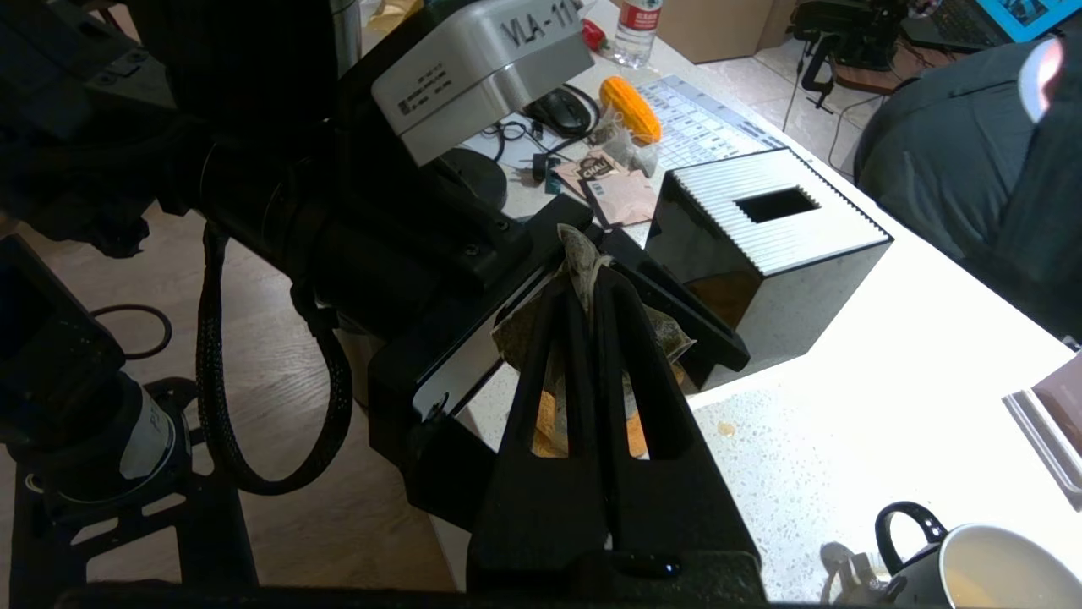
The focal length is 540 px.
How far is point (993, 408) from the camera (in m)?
0.505
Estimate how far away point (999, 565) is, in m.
0.330
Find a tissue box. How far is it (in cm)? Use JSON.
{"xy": [767, 244], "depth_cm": 40.7}
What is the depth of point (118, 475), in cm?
42.2
